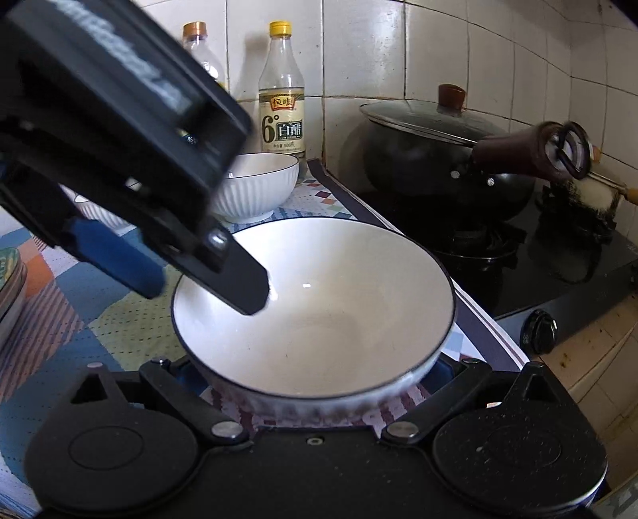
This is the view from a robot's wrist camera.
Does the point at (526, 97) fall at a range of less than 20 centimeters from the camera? No
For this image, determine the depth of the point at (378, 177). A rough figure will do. Roughly 35 centimeters
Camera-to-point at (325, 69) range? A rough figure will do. Roughly 39 centimeters
